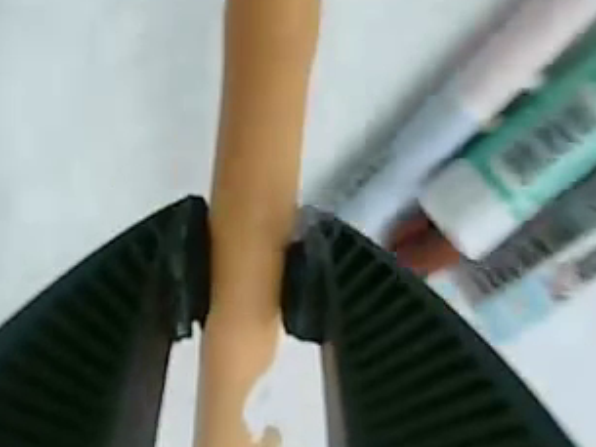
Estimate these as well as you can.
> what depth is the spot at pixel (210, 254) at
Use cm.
13.5 cm.
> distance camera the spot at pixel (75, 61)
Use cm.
17.8 cm.
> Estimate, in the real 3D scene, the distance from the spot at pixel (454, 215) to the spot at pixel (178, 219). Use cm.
10.4 cm.
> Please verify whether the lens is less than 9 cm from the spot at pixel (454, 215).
No.
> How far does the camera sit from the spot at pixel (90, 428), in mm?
94 mm.
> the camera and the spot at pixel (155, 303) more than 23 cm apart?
No.
